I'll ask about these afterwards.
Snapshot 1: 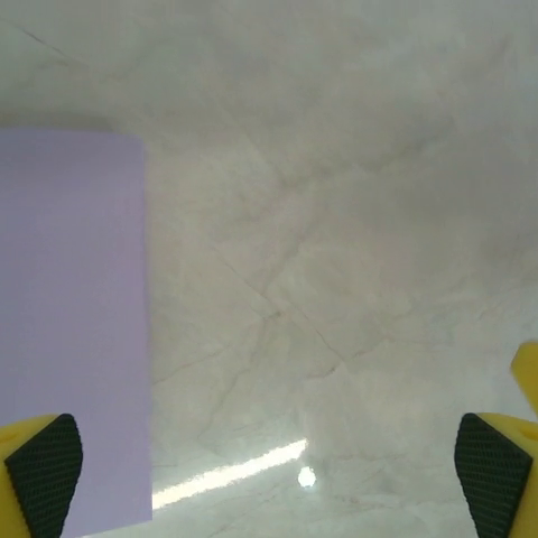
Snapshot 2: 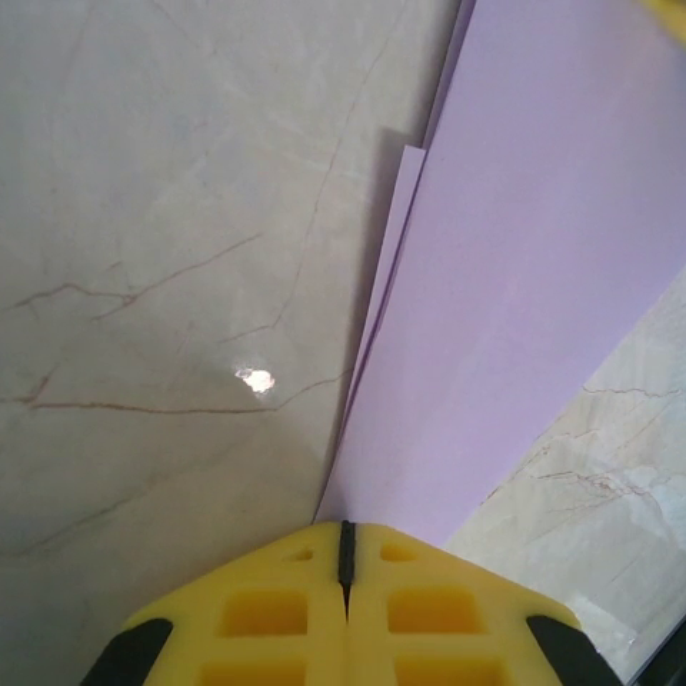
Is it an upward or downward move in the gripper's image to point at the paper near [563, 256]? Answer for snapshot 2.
up
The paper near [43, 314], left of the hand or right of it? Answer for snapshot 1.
left
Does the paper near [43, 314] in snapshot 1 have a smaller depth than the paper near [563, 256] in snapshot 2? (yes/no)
no
